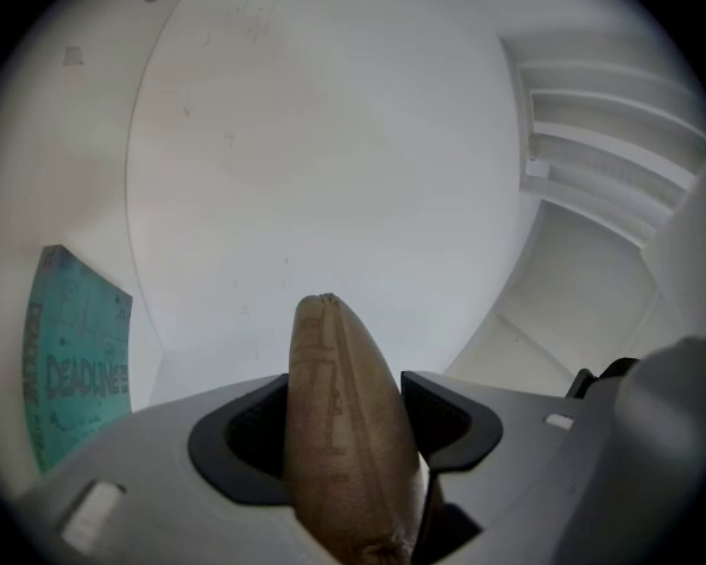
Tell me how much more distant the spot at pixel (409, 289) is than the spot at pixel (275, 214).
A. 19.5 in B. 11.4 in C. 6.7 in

B. 11.4 in

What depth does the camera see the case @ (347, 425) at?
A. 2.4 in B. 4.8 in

A. 2.4 in

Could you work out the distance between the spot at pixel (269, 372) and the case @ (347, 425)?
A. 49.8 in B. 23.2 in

B. 23.2 in

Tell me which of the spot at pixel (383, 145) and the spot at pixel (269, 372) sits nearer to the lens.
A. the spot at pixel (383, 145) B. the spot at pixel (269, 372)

A. the spot at pixel (383, 145)

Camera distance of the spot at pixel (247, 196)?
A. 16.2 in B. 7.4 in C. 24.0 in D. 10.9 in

D. 10.9 in

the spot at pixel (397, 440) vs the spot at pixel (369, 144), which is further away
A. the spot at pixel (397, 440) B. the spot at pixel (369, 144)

B. the spot at pixel (369, 144)

